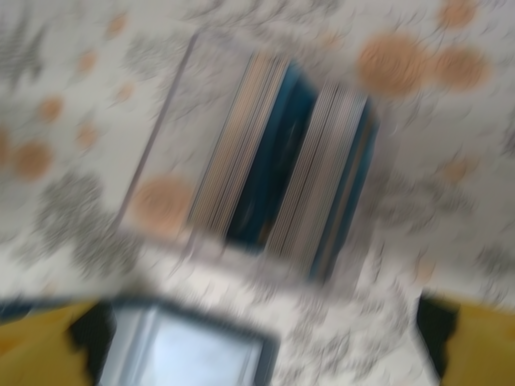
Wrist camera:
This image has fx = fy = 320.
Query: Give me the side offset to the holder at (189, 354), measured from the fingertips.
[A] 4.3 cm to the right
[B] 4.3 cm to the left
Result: [B] 4.3 cm to the left
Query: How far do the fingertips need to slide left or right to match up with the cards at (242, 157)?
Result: 0.8 cm to the left
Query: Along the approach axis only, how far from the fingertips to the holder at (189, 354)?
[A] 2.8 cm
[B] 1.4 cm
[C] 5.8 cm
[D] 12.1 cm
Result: [C] 5.8 cm
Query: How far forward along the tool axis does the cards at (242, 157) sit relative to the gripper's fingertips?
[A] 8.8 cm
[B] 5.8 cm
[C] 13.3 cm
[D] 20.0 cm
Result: [B] 5.8 cm
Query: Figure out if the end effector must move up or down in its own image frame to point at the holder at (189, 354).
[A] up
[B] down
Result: [B] down
